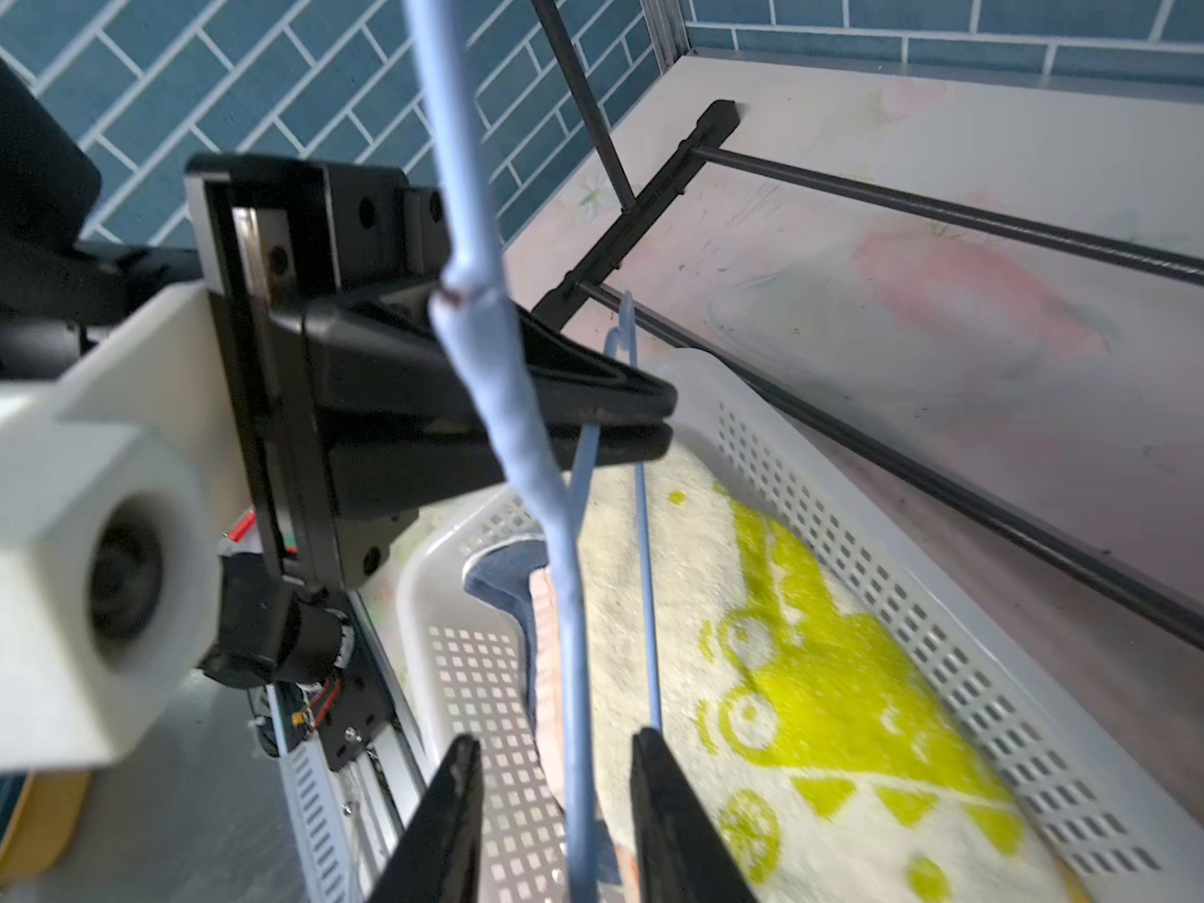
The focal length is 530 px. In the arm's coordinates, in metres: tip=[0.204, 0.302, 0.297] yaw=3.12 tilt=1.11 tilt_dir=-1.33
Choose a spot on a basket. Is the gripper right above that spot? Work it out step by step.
Basket: pixel (1110, 822)
Going straight down, the gripper lands at: (748, 801)
Error right in the image ≈ 0.126 m
Error up in the image ≈ -0.007 m
Image right, in the arm's axes = (cos(yaw), sin(yaw)) = (cos(3.12), sin(3.12)) = (-1.000, 0.022)
Image up, in the arm's axes = (-sin(yaw), cos(yaw)) = (-0.022, -1.000)
Move = error right * image right + error up * image up = 0.126 * (-1.000, 0.022) + (-0.007) * (-0.022, -1.000) = (-0.126, 0.010) m
New position = tip + move = (0.204, 0.302) + (-0.126, 0.010) = (0.078, 0.312) m
Distance to move = sqrt((-0.126)^2 + 0.010^2) = 0.126 m
Lined up (within 0.02 m)? 0.126 >= 0.02, so no
